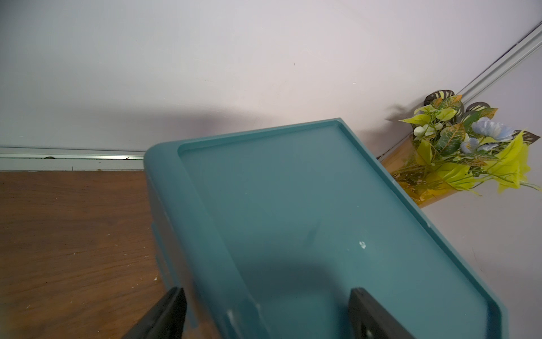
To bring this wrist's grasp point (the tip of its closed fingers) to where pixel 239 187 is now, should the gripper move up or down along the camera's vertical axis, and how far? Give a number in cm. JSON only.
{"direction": "up", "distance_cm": 4.6}

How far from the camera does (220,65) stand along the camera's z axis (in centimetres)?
26.1

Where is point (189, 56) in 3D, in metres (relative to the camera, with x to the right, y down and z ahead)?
(-0.104, -0.146, 0.241)

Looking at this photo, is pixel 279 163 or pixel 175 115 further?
pixel 175 115

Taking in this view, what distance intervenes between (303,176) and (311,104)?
0.898 ft

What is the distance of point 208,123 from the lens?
332 millimetres

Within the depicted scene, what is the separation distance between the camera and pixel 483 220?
1.709 feet

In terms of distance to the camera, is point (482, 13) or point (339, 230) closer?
point (339, 230)

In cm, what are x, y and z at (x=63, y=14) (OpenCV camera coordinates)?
(-19.7, -14.7, 18.1)

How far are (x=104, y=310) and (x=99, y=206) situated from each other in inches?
4.93

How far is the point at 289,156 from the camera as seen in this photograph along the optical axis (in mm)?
147

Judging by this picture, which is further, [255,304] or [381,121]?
[381,121]

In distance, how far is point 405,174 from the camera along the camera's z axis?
0.51 meters

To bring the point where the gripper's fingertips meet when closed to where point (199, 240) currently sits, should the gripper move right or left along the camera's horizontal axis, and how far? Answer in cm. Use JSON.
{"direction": "left", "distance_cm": 3.2}

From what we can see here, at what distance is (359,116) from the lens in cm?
45.3

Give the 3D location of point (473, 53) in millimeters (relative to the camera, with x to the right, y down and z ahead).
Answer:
(431, -252, 404)

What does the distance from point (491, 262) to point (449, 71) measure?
48.3 cm

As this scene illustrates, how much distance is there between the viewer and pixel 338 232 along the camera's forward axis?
128 mm

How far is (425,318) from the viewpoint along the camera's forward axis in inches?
4.57

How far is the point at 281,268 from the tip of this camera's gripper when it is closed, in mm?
10

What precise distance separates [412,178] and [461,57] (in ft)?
0.86

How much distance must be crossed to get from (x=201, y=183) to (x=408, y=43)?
42.4cm

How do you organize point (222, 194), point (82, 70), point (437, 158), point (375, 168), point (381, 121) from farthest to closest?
point (381, 121), point (437, 158), point (82, 70), point (375, 168), point (222, 194)

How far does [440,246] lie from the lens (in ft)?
0.53

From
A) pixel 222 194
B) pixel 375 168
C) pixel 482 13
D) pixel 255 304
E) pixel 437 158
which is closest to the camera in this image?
pixel 255 304

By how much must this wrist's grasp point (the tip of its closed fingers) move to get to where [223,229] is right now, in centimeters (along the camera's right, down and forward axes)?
(-2.5, -2.6, 0.3)

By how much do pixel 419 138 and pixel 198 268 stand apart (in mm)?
554
